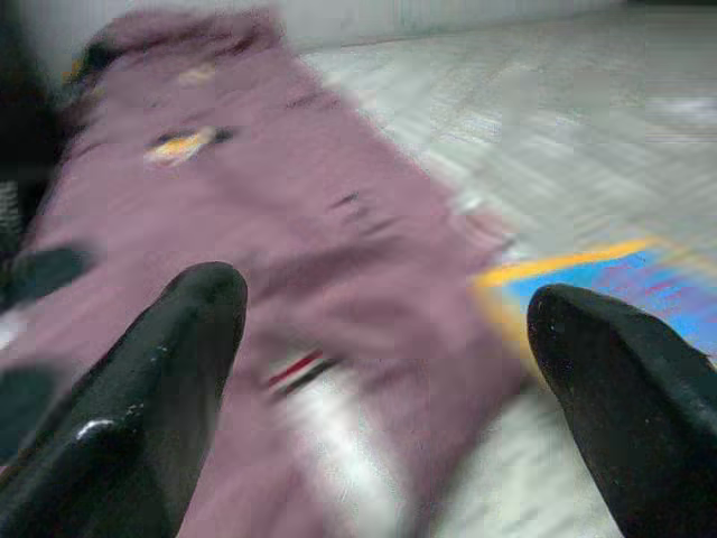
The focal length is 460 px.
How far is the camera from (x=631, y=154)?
0.563 m

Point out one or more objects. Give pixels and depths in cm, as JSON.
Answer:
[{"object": "book", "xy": [629, 280], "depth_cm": 33.8}]

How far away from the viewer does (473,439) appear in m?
0.247

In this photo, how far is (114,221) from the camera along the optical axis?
479 millimetres

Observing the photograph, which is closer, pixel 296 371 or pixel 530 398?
pixel 296 371

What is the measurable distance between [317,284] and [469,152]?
41.9 centimetres

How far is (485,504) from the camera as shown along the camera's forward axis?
22.2 cm

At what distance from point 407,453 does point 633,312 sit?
13.9 cm

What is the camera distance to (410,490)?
0.195 m

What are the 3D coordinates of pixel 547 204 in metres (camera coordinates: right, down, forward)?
(0.196, -0.066, 0.473)

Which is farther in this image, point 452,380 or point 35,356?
point 35,356

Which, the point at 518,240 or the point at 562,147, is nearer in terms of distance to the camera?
the point at 518,240

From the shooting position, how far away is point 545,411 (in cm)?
26.2

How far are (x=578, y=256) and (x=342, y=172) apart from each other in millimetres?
259

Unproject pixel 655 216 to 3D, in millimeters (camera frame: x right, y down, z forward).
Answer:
(289, -49, 439)

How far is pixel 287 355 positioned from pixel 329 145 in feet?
1.368

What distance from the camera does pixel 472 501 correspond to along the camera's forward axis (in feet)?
0.736

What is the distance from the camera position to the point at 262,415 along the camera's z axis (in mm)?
204
